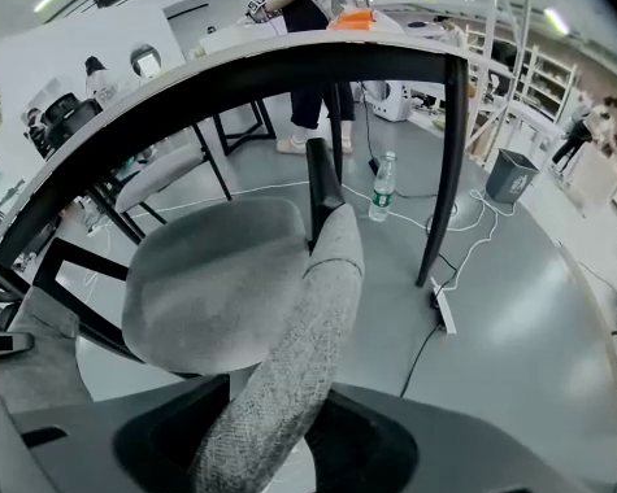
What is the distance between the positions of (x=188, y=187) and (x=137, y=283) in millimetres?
1335

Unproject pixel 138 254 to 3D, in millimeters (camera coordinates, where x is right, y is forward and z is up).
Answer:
(-397, 358, -5)

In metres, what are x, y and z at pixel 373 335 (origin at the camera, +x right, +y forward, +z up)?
(0.240, 0.648, -0.304)

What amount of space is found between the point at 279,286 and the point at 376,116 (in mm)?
2306

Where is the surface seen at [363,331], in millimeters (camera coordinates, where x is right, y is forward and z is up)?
(203, 658, -294)

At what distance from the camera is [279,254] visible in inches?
13.25

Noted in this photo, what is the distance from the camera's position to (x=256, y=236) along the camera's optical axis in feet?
1.172

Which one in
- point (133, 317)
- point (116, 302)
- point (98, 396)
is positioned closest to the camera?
point (133, 317)

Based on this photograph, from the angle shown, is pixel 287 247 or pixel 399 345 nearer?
pixel 287 247

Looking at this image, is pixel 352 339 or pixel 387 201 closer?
pixel 352 339

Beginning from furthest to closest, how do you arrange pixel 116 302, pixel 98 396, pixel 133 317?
1. pixel 116 302
2. pixel 98 396
3. pixel 133 317

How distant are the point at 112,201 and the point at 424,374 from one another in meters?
2.634

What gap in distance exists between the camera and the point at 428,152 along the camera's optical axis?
144.7 cm

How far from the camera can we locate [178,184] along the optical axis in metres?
1.437

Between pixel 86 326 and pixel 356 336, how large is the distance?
0.917 m

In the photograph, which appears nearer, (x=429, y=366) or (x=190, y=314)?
(x=190, y=314)

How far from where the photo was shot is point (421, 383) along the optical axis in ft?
1.769

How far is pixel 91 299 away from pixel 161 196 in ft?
3.260

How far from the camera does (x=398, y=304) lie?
71.9cm

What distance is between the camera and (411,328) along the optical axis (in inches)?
25.94

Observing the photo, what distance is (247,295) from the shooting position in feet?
0.959

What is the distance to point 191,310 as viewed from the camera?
0.914 feet

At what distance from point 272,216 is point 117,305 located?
1153mm
